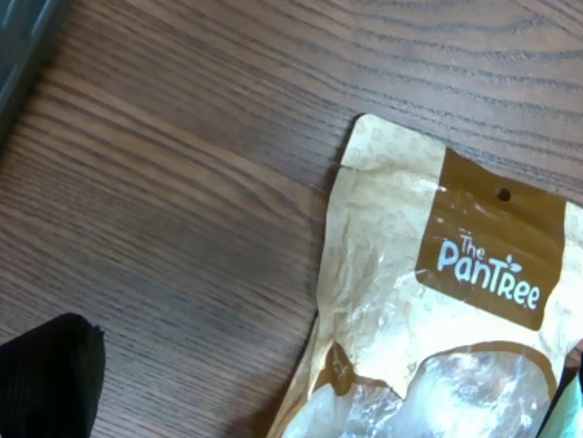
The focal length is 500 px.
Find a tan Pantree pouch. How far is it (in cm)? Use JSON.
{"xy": [473, 266], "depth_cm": 21.4}
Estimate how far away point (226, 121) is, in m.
0.23
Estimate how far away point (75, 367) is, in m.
0.09
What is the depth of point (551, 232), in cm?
23.2
